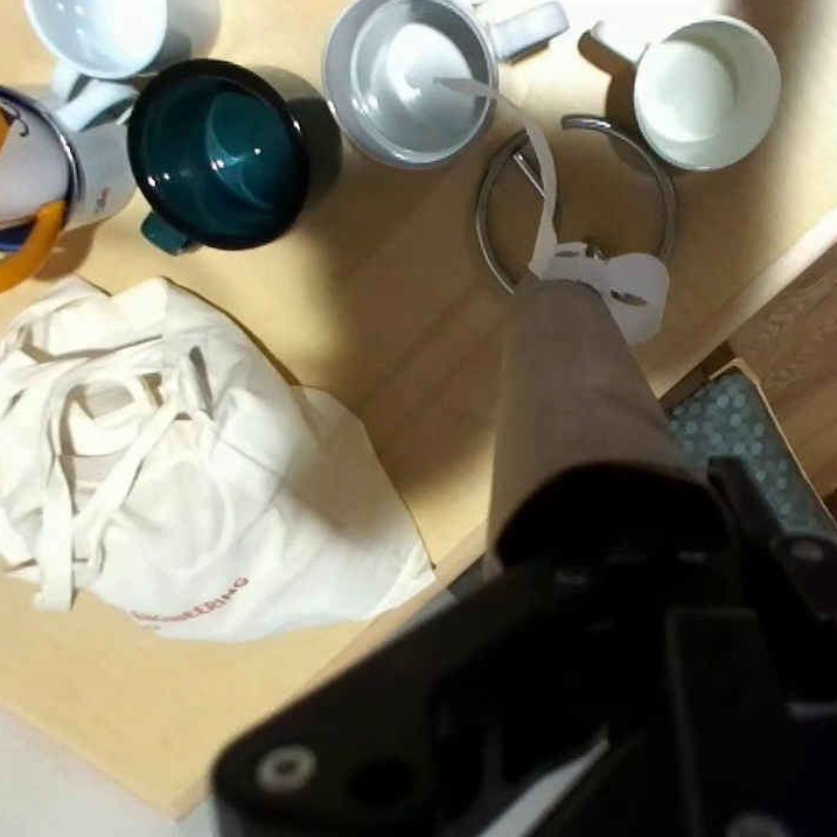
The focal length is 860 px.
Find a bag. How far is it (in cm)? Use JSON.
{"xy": [179, 488], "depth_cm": 53.2}
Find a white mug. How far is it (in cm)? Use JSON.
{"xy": [708, 85], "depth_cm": 48.4}
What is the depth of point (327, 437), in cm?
58.5
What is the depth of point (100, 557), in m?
0.536
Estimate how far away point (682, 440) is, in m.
0.951
